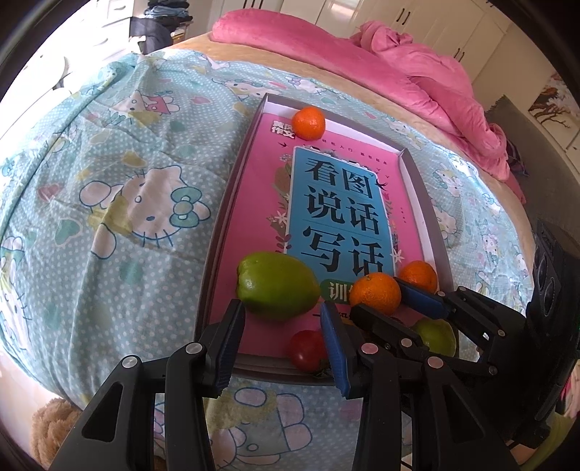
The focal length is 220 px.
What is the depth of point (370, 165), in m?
0.27
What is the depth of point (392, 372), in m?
0.06
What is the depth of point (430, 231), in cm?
22.6
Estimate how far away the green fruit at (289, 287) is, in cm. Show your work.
True span ≈ 5.2 cm
Edges: (236, 284), (320, 289)
Span in pixels = √((320 - 236)² + (289 - 284)²) = 84 px
Depth = focal length · true span / span in pixels = 220 · 5.2 / 84 = 13.6 cm
